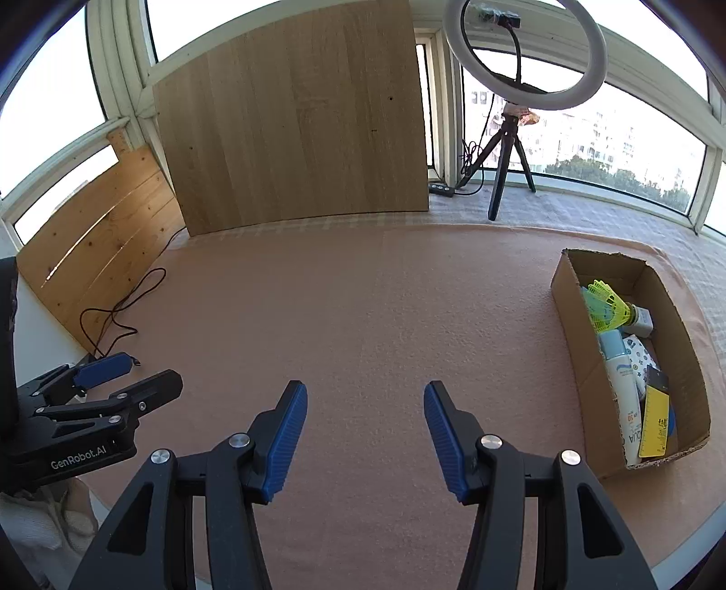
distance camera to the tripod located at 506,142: 37.2 centimeters
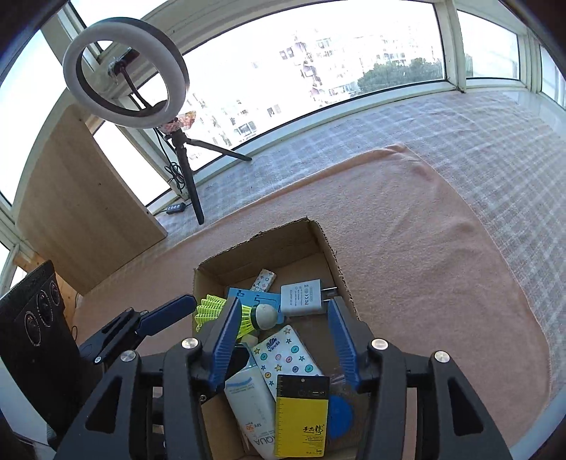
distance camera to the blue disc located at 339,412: 15.8 centimeters
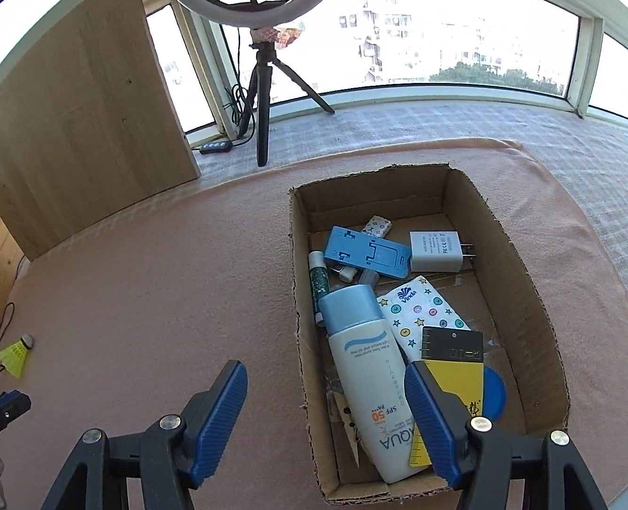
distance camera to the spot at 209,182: 43.2 centimeters
